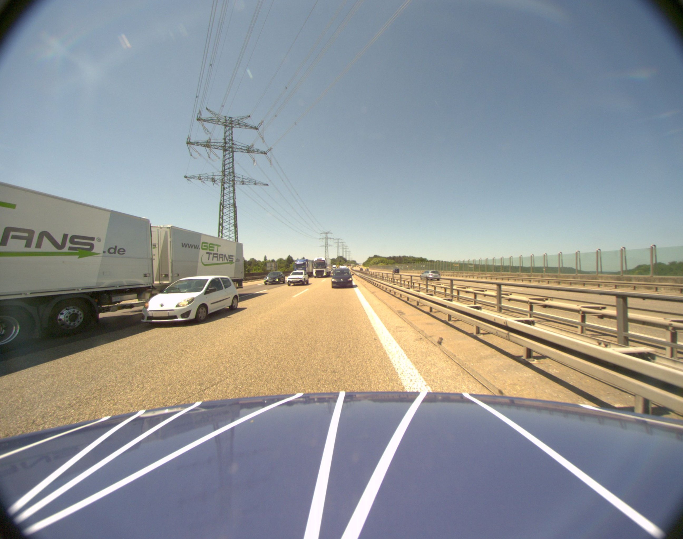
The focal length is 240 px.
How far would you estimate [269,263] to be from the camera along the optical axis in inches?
2189

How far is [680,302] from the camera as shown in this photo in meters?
13.8

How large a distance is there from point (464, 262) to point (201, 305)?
166 feet

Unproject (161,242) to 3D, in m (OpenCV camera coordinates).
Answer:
(-7.50, -1.22, 9.94)

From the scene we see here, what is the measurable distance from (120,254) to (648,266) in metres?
33.3

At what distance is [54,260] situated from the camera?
237 inches

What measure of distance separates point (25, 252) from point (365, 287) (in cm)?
1738

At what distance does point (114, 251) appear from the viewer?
291 inches

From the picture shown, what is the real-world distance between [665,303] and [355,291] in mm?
17224

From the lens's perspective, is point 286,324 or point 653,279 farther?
point 653,279

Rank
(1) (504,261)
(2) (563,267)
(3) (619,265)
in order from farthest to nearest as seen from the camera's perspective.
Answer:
(1) (504,261) → (2) (563,267) → (3) (619,265)

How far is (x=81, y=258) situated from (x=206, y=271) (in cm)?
590

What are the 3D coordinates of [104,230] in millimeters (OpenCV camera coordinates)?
(-7207, -1244, 7242)

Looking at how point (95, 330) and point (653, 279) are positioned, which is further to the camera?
point (653, 279)

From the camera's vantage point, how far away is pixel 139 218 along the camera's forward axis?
823 centimetres

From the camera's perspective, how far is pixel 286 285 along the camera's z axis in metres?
25.9

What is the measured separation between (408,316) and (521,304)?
3.17 meters

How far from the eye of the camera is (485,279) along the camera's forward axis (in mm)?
40729

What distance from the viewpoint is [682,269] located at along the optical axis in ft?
56.4

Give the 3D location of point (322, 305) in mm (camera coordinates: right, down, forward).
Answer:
(-927, 1540, 11149)

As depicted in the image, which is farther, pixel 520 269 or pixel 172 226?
pixel 520 269

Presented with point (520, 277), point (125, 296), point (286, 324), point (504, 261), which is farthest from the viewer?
point (504, 261)

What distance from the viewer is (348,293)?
16.9 metres
